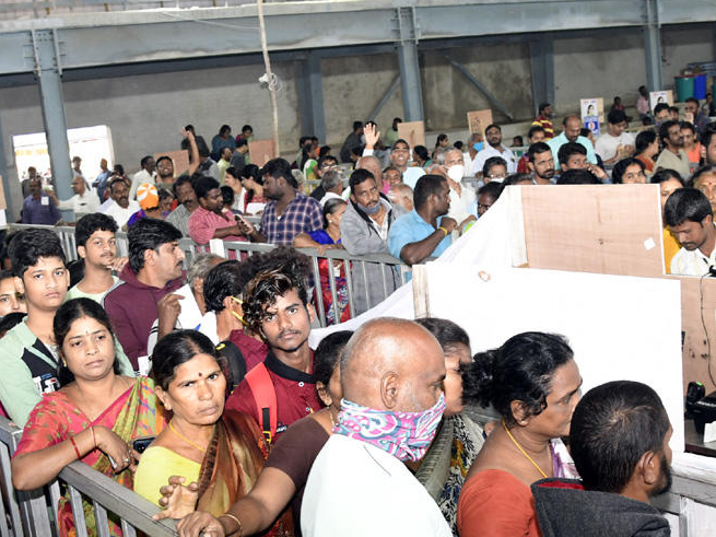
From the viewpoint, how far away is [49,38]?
13.7 m

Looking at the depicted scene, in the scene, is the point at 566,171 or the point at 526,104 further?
the point at 526,104

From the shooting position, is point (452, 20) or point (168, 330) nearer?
point (168, 330)

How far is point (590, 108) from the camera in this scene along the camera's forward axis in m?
18.6

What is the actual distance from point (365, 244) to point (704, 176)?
2.27 metres

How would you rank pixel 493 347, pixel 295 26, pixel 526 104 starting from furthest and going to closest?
1. pixel 526 104
2. pixel 295 26
3. pixel 493 347

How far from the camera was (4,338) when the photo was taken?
3762mm

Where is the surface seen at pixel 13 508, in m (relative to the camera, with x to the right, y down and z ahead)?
(-1.16, 0.81, 3.20)

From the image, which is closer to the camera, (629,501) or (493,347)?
(629,501)

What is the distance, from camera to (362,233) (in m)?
7.14

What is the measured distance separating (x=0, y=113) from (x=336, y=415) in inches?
630

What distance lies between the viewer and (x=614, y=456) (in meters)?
2.24

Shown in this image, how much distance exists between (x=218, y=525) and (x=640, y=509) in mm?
894

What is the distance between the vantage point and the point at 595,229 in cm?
519

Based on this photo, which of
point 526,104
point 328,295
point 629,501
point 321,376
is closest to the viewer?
point 629,501

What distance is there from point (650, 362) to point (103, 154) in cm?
1651

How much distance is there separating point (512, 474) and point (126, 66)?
17.2 metres

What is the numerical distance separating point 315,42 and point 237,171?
11.3ft

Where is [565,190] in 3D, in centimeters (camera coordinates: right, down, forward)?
(106, -39, 529)

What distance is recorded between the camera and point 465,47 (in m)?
23.9

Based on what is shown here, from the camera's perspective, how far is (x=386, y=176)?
10693mm

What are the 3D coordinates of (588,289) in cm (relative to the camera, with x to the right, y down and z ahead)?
(74, 7, 333)

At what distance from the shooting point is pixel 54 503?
2.88 metres
